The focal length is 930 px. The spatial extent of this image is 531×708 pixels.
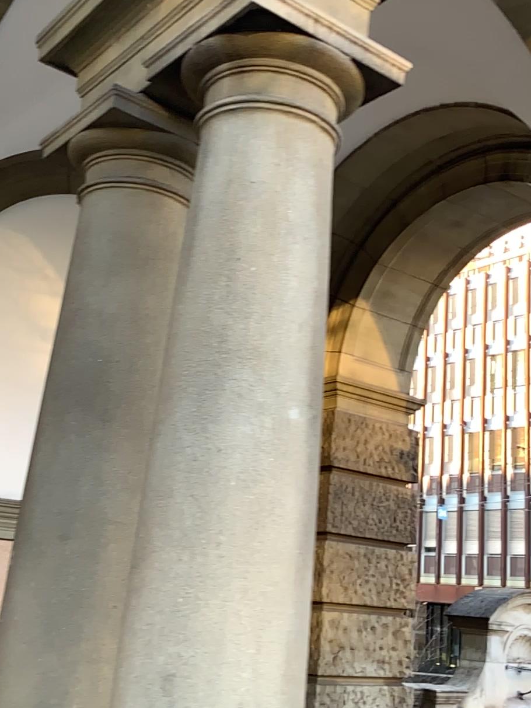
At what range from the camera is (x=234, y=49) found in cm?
226

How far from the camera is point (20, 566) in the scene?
98.7 inches

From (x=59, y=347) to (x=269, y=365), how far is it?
2.86ft

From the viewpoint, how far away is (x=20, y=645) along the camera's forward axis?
244 centimetres

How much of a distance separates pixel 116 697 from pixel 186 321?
0.80 meters

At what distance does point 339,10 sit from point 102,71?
2.97 feet

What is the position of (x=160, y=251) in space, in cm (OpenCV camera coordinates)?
(-31, -30, 273)

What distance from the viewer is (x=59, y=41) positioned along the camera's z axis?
3.08 metres

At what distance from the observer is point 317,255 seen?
87.6 inches

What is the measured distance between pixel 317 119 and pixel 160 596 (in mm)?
1194

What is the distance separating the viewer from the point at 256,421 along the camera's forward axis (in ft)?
6.65

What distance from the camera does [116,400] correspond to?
2.62 meters

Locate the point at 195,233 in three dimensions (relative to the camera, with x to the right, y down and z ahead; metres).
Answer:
(-0.17, -0.29, 2.20)

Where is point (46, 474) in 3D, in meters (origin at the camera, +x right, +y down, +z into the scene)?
(-0.59, 0.32, 2.56)

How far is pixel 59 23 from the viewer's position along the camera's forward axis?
10.1 feet

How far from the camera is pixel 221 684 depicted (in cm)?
188
